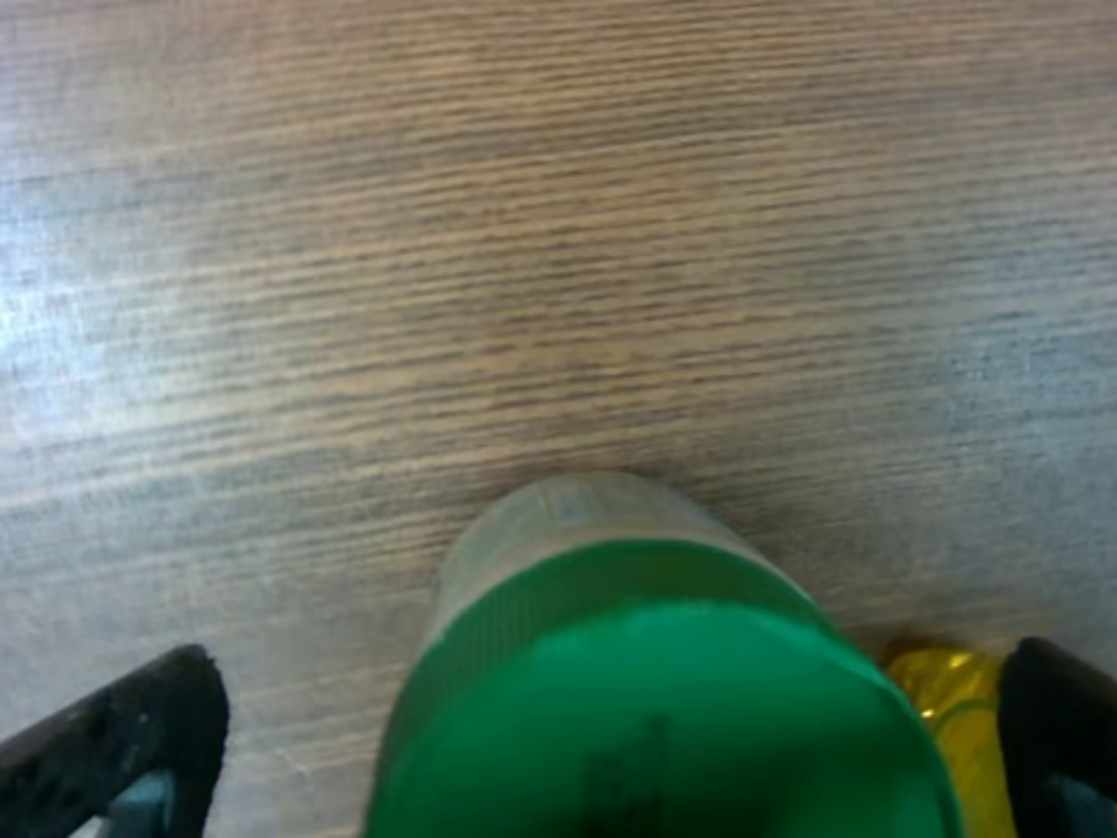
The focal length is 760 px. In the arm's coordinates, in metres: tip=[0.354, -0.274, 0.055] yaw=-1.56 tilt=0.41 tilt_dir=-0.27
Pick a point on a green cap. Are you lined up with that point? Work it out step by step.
Green cap: at (659, 697)
Going straight down, the gripper lands at: (607, 688)
Error right in the picture ≈ 0.002 m
Error up in the picture ≈ 0.008 m
Picture right, in the arm's axes = (cos(yaw), sin(yaw)) = (cos(-1.56), sin(-1.56)) = (0.011, -1.000)
Picture up, in the arm's axes = (-sin(yaw), cos(yaw)) = (1.000, 0.011)
Move = error right * picture right + error up * picture up = 0.002 * (0.011, -1.000) + 0.008 * (1.000, 0.011) = (0.008, -0.002) m
New position = tip + move = (0.354, -0.274) + (0.008, -0.002) = (0.362, -0.276) m
Distance to move = sqrt(0.008^2 + (-0.002)^2) = 0.008 m
Lined up (within 0.02 m)? 0.008 < 0.02, so yes
